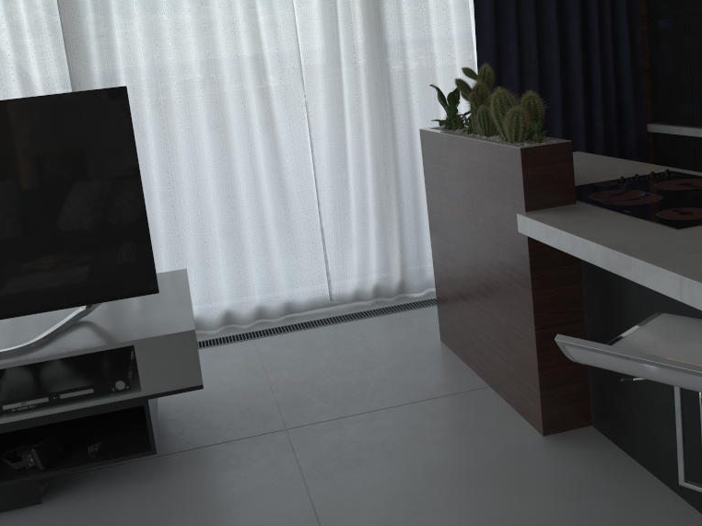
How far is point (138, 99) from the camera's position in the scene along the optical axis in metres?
3.89

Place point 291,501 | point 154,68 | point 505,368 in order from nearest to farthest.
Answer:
1. point 291,501
2. point 505,368
3. point 154,68

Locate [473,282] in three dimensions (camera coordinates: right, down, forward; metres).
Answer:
(0.47, 0.07, 3.14)

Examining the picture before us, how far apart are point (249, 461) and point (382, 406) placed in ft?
1.85

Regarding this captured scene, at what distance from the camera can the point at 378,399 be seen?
3183 millimetres

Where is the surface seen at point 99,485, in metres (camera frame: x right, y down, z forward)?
(-0.83, 0.73, 2.78)

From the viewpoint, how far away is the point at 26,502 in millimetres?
2688

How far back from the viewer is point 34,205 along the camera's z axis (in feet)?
8.64

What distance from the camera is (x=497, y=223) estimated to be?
281cm

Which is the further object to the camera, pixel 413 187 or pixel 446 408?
pixel 413 187

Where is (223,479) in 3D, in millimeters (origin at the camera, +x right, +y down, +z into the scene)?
(-414, 700, 2721)

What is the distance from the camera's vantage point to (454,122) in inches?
129

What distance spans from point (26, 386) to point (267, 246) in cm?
171

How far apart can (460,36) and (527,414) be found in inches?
85.5

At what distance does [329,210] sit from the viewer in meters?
4.24

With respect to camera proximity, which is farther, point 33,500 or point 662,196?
point 33,500

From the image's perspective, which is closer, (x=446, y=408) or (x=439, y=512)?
(x=439, y=512)

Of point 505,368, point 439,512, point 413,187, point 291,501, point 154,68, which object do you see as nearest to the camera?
point 439,512

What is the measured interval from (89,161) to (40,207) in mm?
216

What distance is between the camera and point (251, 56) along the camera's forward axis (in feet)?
13.0

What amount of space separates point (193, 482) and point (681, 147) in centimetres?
298

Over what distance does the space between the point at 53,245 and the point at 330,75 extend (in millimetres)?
1861

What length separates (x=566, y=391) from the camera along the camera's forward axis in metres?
2.73
